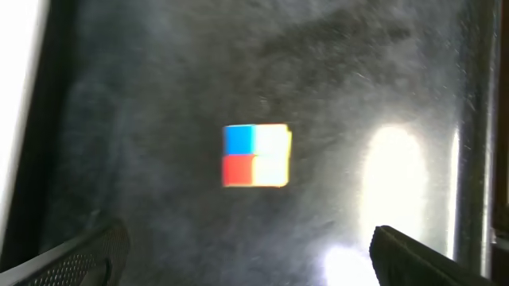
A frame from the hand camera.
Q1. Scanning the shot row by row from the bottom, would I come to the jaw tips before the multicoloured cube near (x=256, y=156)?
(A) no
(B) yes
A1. B

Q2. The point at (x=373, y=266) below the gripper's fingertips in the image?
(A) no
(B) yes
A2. B

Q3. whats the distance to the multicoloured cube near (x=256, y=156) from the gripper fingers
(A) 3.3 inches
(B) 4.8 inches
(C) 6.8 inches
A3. B

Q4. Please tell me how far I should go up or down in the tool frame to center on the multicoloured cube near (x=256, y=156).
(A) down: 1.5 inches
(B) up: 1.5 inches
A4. A

